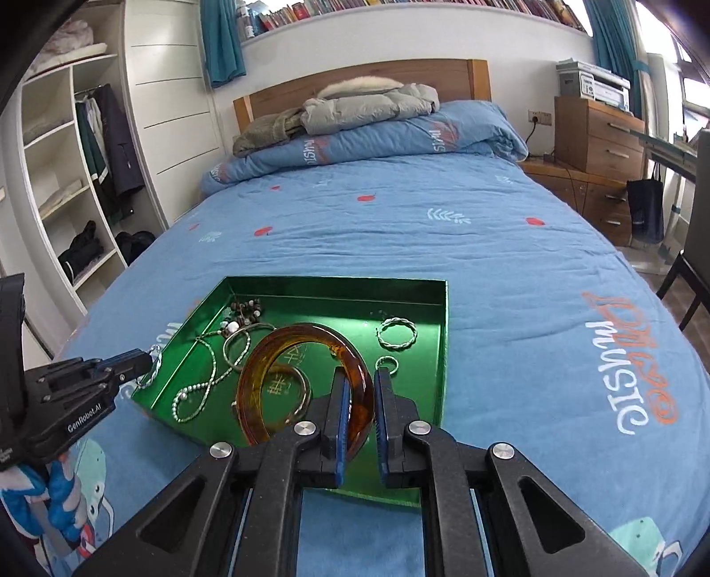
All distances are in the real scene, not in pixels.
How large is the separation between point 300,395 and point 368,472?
9.1 cm

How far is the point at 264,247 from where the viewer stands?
49.5 cm

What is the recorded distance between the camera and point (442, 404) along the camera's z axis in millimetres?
173

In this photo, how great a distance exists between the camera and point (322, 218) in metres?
0.559

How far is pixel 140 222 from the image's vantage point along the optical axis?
119.1 centimetres

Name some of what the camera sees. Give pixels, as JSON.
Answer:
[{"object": "open wardrobe", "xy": [76, 187]}, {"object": "amber bangle", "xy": [271, 357]}]

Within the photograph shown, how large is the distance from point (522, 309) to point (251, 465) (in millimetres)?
301

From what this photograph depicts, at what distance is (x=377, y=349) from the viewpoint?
26.2 cm

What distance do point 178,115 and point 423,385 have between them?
74.69 inches

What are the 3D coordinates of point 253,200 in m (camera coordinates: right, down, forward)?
(-0.363, -0.343, 0.820)

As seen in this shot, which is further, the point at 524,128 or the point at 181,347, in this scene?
the point at 524,128

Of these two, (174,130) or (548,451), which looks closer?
(548,451)

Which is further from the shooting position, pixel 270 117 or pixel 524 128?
pixel 524 128

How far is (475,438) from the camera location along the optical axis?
17.8 centimetres

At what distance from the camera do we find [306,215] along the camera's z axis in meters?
0.588

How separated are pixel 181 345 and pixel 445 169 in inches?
33.81

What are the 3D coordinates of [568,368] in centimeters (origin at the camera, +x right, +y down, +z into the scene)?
(19.7, 6.2, 20.1)

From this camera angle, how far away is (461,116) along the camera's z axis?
36.06 inches
